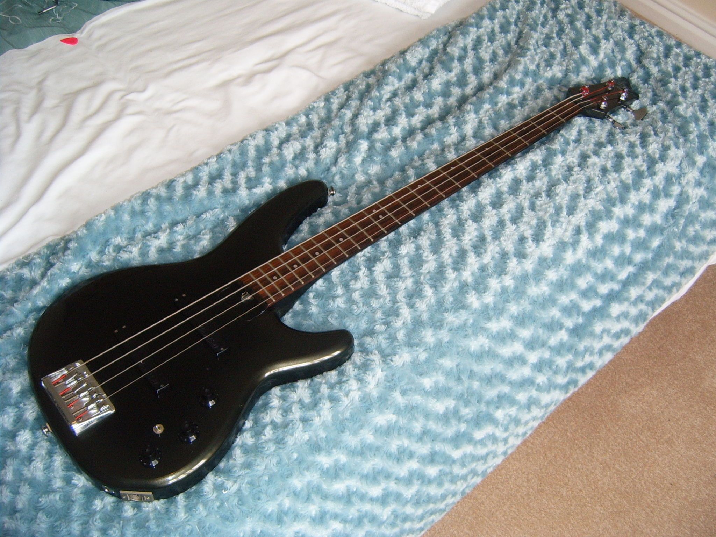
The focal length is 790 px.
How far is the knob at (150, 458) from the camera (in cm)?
84.9
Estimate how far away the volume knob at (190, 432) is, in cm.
87.0
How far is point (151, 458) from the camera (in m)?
0.842
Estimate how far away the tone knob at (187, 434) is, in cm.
87.0
